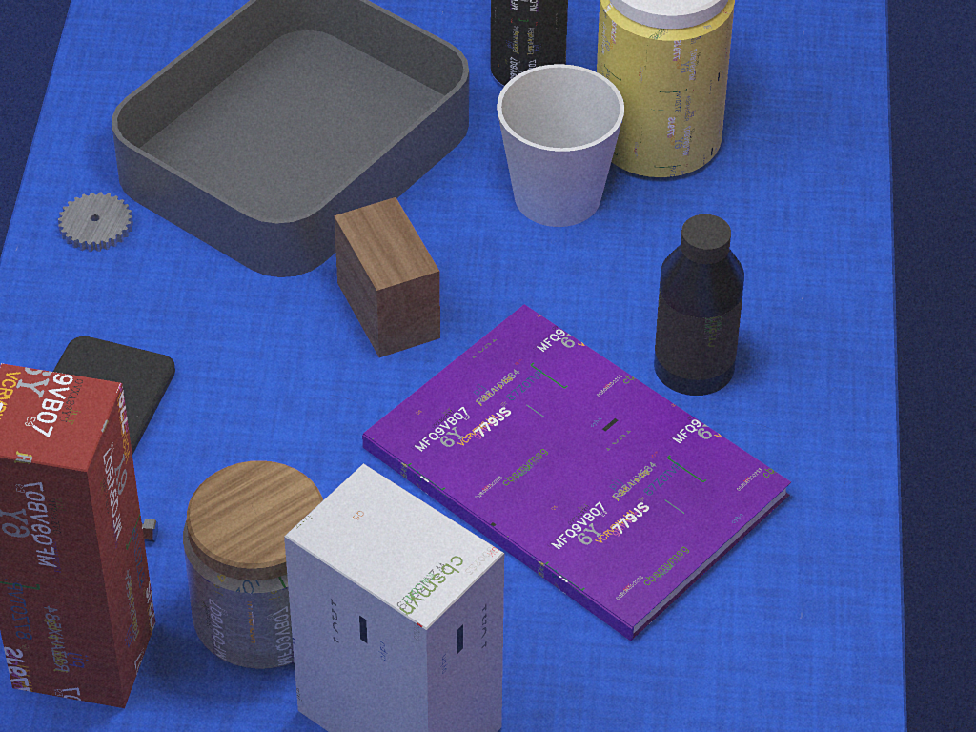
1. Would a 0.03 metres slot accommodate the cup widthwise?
No
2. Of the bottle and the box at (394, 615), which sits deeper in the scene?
The bottle
